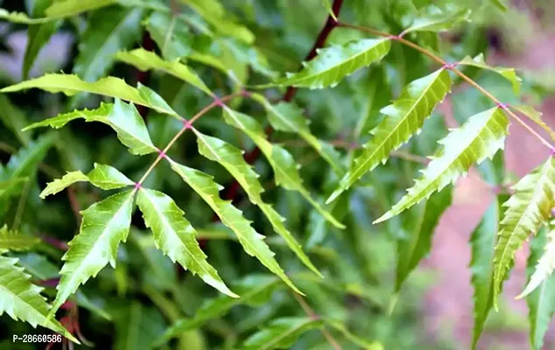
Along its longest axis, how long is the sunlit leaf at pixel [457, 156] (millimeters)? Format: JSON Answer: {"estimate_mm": 54}
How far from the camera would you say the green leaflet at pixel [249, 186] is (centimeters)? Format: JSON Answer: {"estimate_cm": 29.8}
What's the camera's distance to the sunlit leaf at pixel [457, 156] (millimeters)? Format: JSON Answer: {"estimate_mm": 276}
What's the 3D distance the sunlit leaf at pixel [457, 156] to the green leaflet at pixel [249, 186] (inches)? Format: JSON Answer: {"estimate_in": 2.8}
